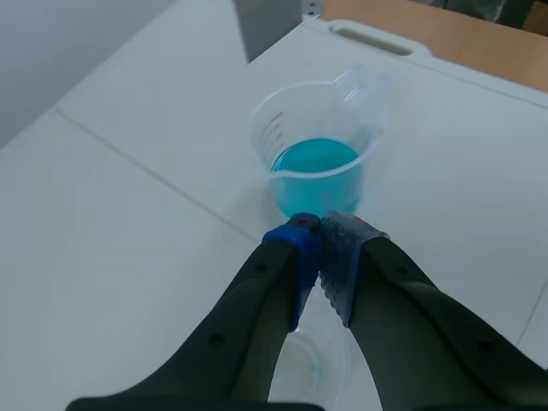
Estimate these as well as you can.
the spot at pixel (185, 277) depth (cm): 32.3
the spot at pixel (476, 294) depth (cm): 26.9
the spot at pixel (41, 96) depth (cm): 58.0
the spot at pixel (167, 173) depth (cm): 38.5
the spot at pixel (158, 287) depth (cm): 32.3
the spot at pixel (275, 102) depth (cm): 30.0
